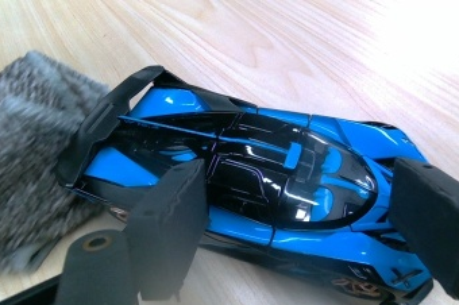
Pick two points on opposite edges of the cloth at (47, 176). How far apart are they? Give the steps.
Physical size ≈ 8.3 cm
Edges: (47, 57), (47, 254)
Apparent size = 254 - 57 = 197 px
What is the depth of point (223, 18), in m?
0.229
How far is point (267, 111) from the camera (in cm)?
12.9
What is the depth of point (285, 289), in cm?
11.1
